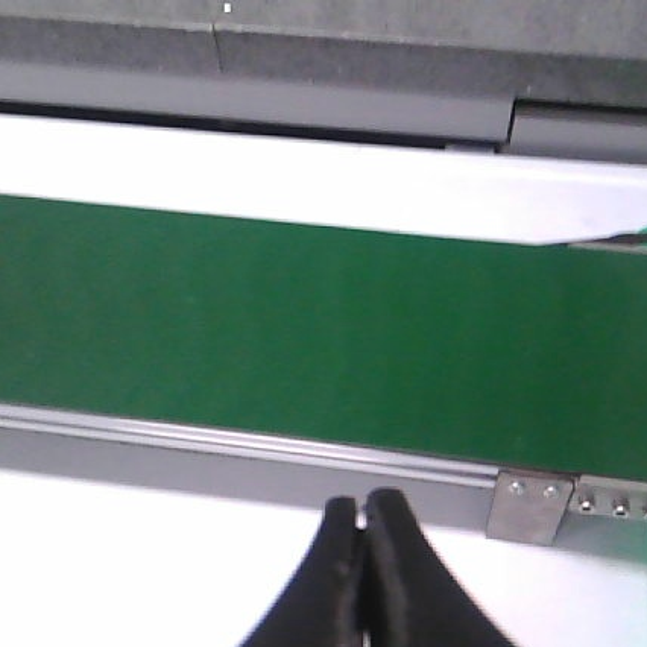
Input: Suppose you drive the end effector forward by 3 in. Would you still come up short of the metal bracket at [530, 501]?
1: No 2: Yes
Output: 2
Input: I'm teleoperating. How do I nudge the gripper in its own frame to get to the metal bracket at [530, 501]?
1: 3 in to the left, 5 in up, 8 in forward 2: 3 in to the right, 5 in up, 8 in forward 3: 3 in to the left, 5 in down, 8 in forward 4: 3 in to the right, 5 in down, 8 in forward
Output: 4
